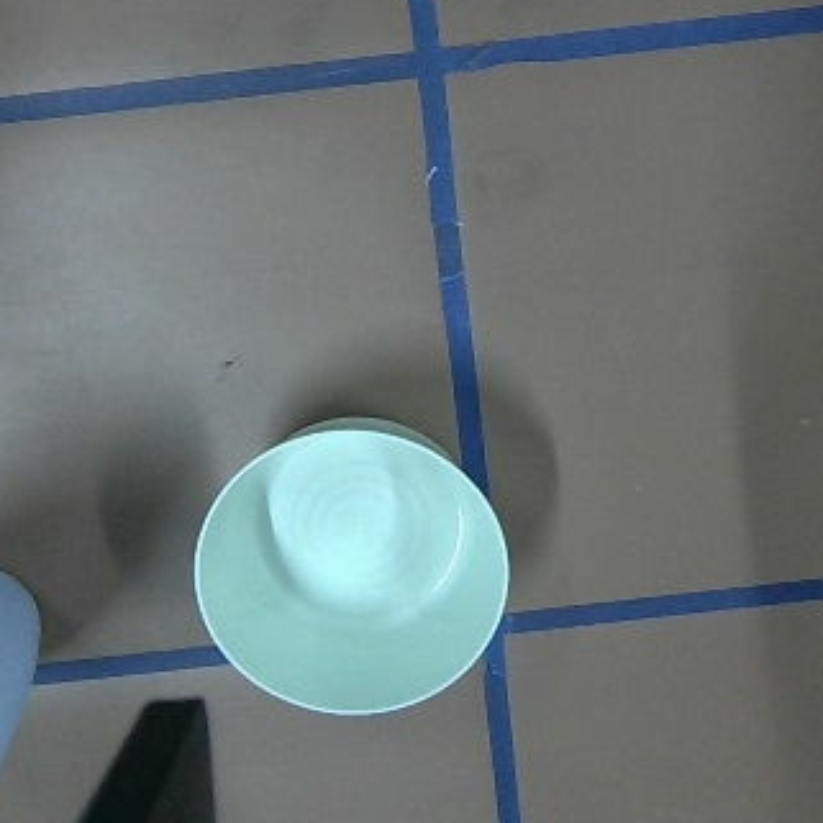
The along-axis distance from the fingertips to the mint-green bowl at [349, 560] works out to 0.327 metres.
